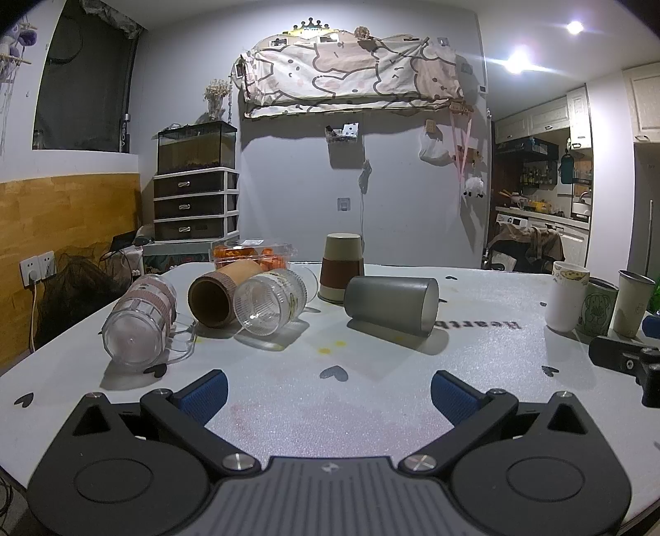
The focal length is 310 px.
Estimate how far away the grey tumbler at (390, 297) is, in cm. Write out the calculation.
Real size ≈ 6.3 cm
Opposite edges: (389, 328), (392, 277)
Size in the image = √((392 - 389)² + (328 - 277)²) = 51 px
Distance = focal length × real size / size in the image = 310 × 6.3 / 51 = 38.3 cm
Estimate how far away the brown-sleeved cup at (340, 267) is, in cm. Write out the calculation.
Real size ≈ 6.7 cm
Opposite edges: (322, 265), (363, 271)
Size in the image = √((363 - 322)² + (271 - 265)²) = 41 px
Distance = focal length × real size / size in the image = 310 × 6.7 / 41 = 50.7 cm
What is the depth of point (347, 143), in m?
1.172
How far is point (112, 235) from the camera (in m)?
1.100
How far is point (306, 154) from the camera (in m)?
1.198
